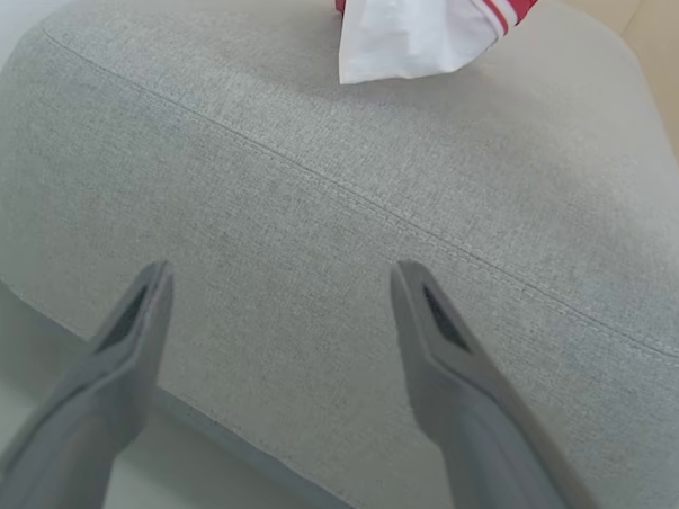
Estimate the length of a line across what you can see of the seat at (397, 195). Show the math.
Actual size ≈ 38.8 cm
Edges: (240, 444), (487, 55)
Apparent size = √((487 - 240)² + (444 - 55)²) = 461 px
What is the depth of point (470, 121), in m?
0.38
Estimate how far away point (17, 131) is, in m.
0.37
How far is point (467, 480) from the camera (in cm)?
8.2
